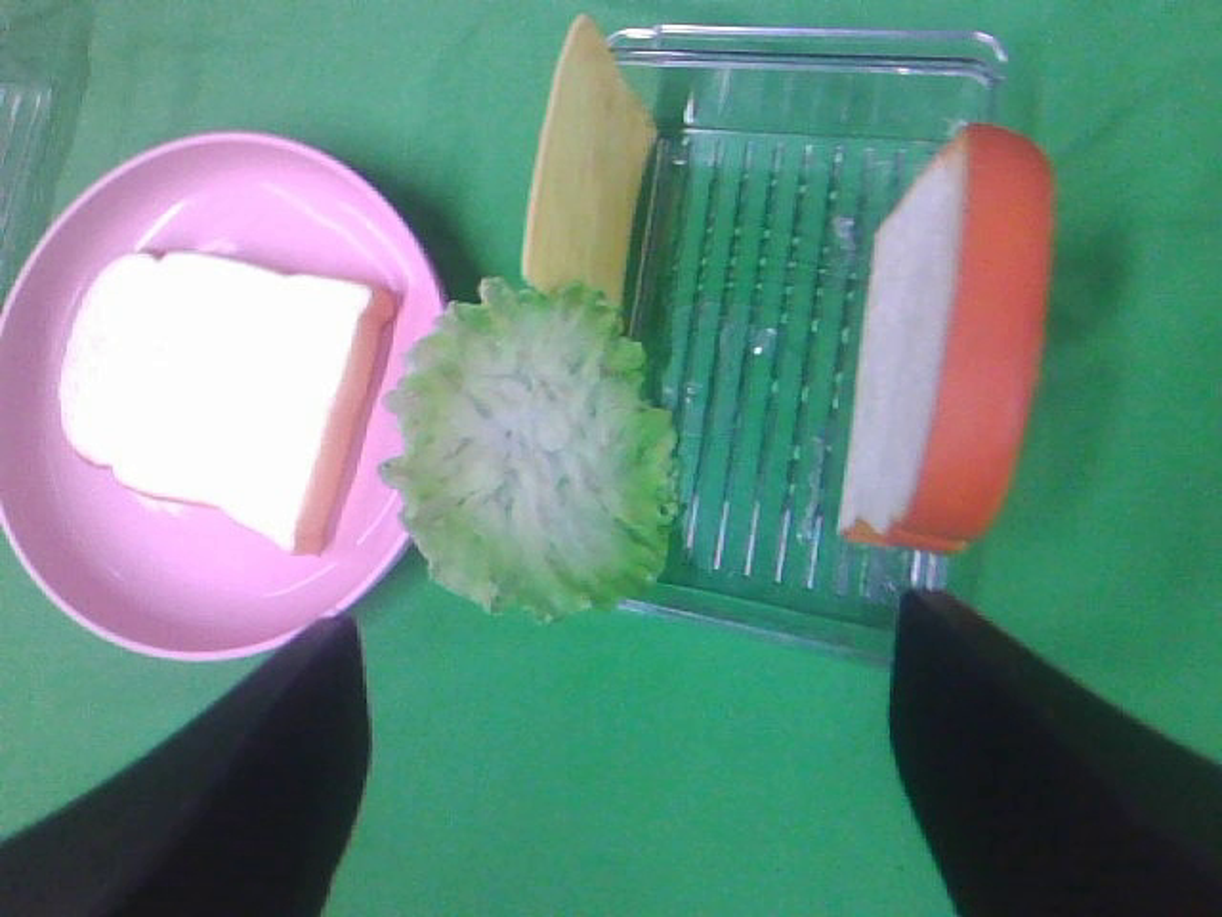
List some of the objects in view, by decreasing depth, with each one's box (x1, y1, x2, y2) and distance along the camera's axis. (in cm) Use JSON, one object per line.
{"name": "clear plastic container", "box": [0, 0, 92, 302], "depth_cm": 46.8}
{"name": "pink plate", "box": [0, 134, 441, 659], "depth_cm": 39.6}
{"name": "white bread slice", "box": [59, 252, 395, 554], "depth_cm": 37.9}
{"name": "clear plastic container", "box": [609, 25, 1006, 659], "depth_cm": 36.6}
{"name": "yellow cheese slice", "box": [523, 15, 657, 302], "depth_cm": 32.9}
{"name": "green lettuce", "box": [382, 279, 676, 619], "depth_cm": 31.0}
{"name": "white bread slice", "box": [838, 124, 1052, 550], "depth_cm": 21.2}

